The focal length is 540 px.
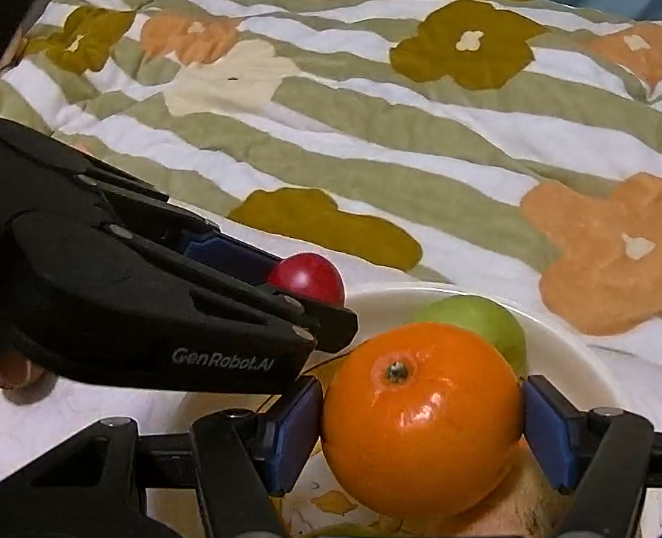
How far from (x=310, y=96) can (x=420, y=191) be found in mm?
281

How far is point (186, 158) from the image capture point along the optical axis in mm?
809

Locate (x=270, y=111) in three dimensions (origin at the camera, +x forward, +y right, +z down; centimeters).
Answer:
(82.1, -9.6, -23.9)

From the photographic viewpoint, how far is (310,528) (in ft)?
0.702

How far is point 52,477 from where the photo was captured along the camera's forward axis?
0.244ft

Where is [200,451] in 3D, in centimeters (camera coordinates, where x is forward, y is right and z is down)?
(8.7, -2.2, 3.0)

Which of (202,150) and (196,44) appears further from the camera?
(196,44)

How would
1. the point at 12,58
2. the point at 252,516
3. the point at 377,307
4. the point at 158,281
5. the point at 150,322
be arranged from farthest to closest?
the point at 12,58
the point at 377,307
the point at 158,281
the point at 150,322
the point at 252,516

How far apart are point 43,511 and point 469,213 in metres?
0.579

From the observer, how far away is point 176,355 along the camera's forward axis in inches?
4.52

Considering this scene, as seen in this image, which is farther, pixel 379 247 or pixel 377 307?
pixel 379 247

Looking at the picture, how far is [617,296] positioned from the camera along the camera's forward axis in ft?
1.620

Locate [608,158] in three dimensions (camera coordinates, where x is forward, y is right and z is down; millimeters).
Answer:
(615, 342, -139)

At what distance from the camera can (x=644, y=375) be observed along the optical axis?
249 mm

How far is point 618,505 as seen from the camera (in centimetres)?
6.1

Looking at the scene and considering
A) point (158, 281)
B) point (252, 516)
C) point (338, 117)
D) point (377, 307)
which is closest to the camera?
point (252, 516)

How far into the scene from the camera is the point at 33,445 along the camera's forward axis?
26.6cm

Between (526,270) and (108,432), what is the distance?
19.97 inches

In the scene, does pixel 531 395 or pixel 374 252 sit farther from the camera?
pixel 374 252

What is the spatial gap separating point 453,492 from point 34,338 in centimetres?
9.6

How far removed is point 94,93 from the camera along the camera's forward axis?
1.005m

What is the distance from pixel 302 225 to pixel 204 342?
0.532 metres
